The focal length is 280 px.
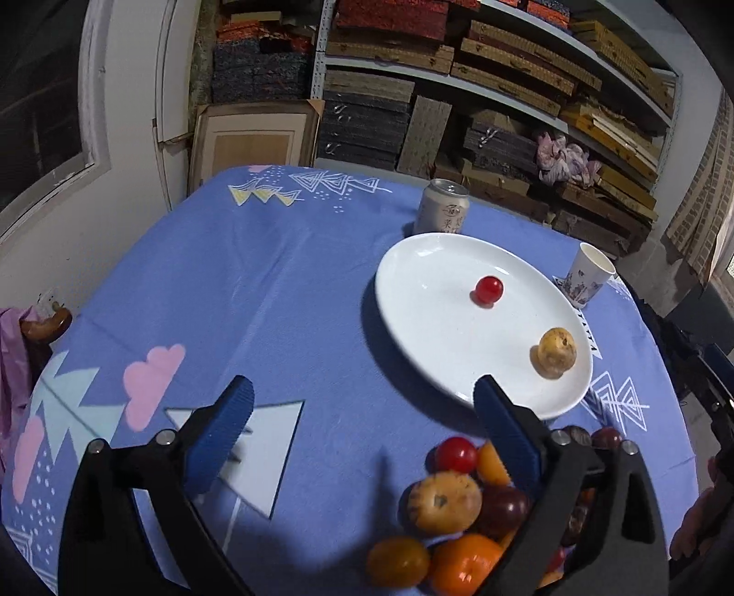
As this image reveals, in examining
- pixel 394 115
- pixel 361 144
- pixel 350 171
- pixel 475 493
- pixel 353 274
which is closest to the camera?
pixel 475 493

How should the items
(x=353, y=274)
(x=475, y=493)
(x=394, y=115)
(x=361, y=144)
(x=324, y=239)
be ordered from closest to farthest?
(x=475, y=493) < (x=353, y=274) < (x=324, y=239) < (x=394, y=115) < (x=361, y=144)

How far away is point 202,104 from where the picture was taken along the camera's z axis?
3.394ft

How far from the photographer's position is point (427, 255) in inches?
12.99

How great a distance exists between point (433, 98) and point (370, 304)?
1.228 m

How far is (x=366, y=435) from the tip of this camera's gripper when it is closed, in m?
0.085

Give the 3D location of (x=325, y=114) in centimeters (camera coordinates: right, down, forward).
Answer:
(-17.2, -85.9, 108.1)

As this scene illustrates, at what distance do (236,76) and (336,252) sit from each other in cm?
139.6

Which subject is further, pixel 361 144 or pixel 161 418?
pixel 361 144

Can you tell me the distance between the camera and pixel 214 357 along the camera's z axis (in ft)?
0.699

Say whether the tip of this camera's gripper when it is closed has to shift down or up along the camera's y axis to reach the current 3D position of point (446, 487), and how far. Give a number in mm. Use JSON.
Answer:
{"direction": "down", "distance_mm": 78}

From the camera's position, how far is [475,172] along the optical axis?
44.60 inches

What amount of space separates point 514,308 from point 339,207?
11.56 inches

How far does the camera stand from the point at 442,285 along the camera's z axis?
0.314 meters

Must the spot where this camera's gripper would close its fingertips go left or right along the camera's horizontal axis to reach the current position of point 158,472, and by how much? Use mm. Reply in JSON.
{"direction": "left", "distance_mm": 52}

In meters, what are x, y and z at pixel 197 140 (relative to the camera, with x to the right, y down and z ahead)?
(-0.819, -0.804, 1.052)

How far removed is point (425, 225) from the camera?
0.360 metres

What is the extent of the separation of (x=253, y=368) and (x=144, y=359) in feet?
0.353

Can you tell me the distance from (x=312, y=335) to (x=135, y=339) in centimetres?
17.7

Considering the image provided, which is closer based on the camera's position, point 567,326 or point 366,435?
point 366,435

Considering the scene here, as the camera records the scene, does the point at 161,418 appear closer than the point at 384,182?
Yes

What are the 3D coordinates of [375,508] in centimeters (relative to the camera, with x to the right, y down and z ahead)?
(0.8, 13.6, 15.1)

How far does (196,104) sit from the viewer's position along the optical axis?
99.3 centimetres

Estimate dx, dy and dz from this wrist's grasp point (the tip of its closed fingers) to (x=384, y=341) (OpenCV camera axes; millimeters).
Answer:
(20, 1, 123)

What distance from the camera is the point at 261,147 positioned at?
107.7 cm

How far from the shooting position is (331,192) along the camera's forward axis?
458mm

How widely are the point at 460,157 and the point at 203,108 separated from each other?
4.217 ft
